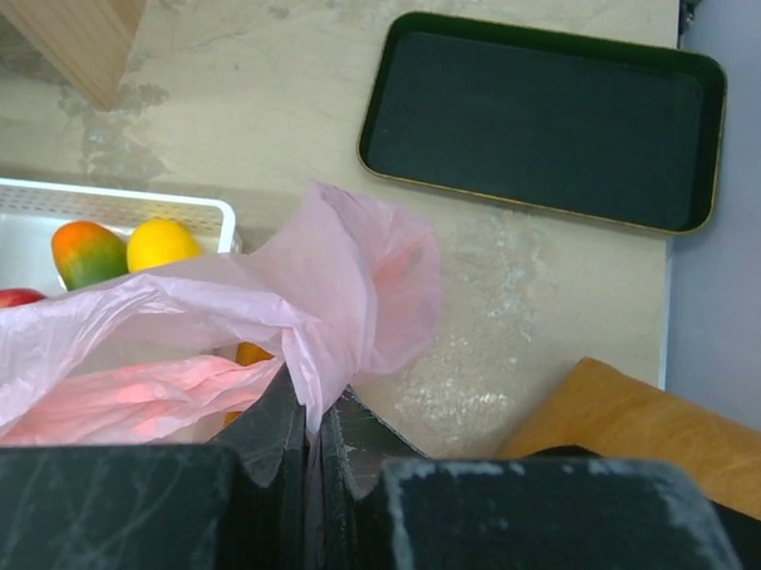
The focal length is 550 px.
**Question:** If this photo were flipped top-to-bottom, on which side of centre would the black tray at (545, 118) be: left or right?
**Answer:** Right

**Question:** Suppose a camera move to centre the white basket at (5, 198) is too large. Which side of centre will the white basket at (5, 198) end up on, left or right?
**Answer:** Right

